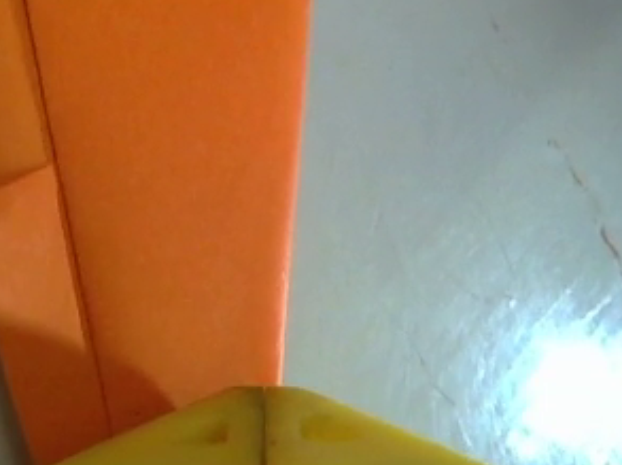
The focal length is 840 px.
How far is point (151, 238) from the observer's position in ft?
0.282

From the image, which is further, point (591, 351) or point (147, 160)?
point (591, 351)

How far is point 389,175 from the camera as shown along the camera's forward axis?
0.118 metres

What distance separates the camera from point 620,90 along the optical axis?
0.524ft

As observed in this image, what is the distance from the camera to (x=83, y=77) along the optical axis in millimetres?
79

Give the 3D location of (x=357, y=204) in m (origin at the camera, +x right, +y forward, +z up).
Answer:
(0.006, 0.114, 0.004)

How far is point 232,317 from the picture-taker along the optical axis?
0.308ft

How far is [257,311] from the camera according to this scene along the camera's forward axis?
0.316ft

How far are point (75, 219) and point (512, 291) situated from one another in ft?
0.270

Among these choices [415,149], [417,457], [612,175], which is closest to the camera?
[417,457]

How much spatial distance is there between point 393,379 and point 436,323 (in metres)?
0.011

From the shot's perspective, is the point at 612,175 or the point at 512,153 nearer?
the point at 512,153

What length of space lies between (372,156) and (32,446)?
5.7 cm

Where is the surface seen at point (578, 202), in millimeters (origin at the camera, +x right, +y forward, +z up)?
(47, 152, 6)

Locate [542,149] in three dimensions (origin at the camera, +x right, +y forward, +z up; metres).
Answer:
(0.039, 0.143, 0.014)

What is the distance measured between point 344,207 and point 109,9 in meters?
0.044

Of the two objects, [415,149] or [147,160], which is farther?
[415,149]

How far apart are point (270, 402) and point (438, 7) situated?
0.064 m

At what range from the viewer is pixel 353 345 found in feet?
0.380

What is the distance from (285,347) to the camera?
0.107m

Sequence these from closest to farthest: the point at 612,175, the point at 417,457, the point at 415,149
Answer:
the point at 417,457 < the point at 415,149 < the point at 612,175

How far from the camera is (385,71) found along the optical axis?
0.115 meters

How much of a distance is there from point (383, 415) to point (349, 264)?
0.075 ft
